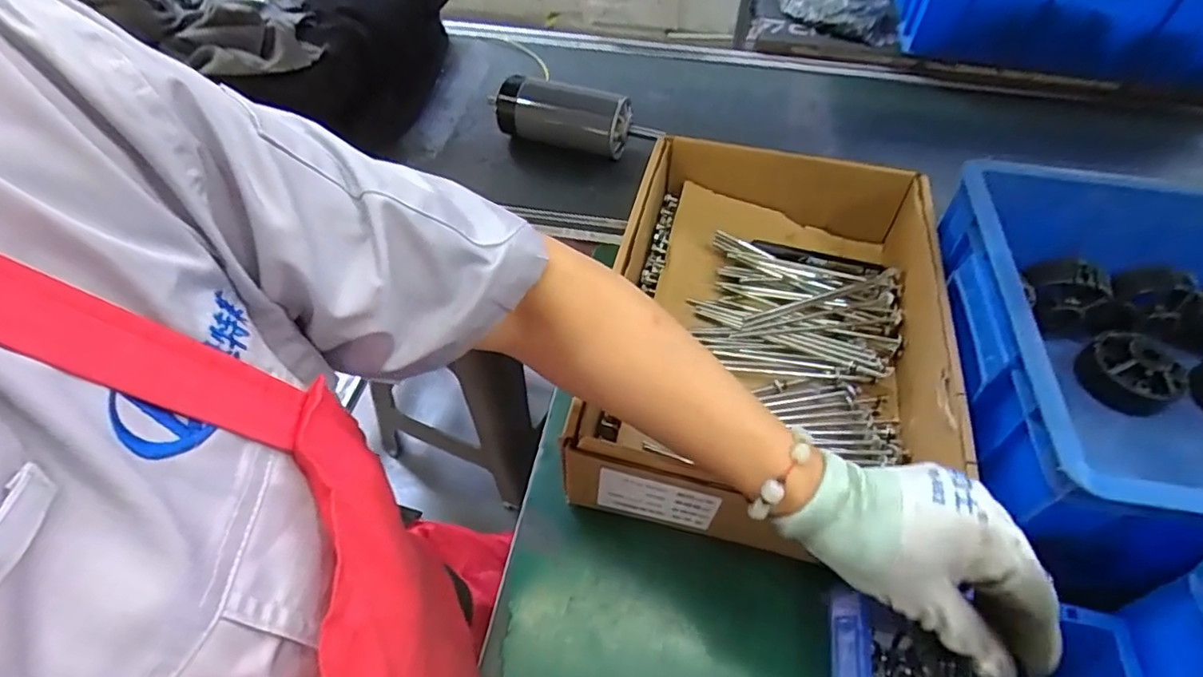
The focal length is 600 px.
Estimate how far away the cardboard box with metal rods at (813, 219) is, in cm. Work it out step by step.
Edges: (771, 149), (771, 552)
Real span ~ 34.7 cm
Span in pixels = 552 - 149 = 403 px
Depth = focal length * real span / span in pixels = 600 * 34.7 / 403 = 51.7 cm
